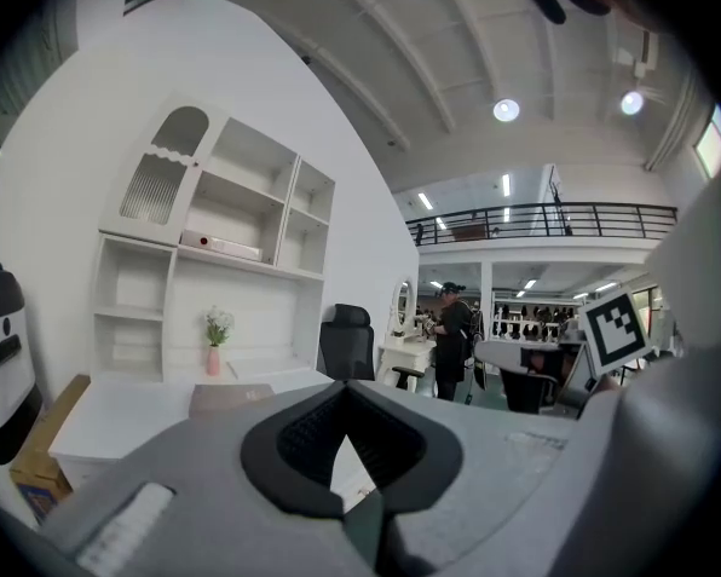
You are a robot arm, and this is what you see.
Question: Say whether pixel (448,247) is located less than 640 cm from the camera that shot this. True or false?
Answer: true

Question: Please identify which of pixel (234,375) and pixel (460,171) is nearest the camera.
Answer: pixel (234,375)

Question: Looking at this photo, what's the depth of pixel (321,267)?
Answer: 99.2 cm

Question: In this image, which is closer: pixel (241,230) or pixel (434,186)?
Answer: pixel (241,230)

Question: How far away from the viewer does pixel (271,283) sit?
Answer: 99.4 cm

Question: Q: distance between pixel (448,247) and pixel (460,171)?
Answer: 225.3 cm

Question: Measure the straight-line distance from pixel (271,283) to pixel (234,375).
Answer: 53.8 cm

